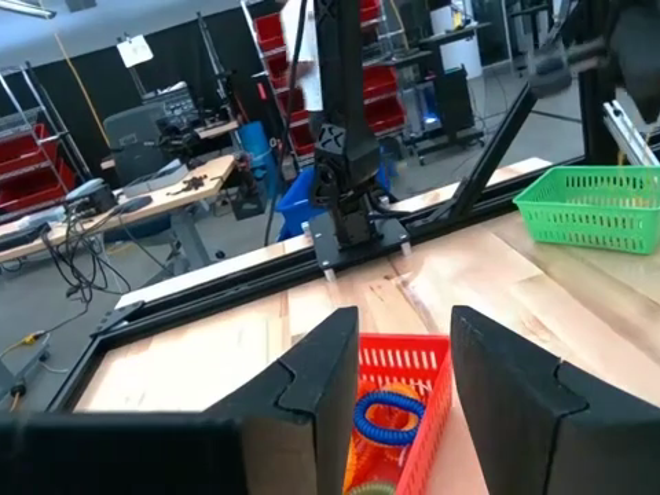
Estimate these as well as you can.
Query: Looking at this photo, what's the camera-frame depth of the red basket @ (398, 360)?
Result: 13.4 inches
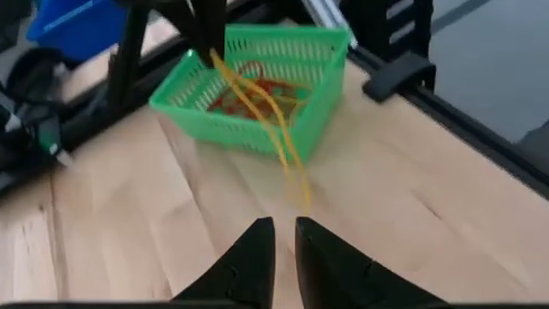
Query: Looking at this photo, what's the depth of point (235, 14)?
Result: 17.7 inches
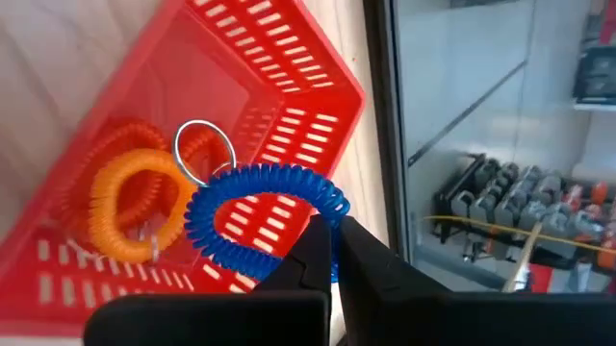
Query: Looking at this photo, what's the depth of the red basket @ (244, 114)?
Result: 7.6 inches
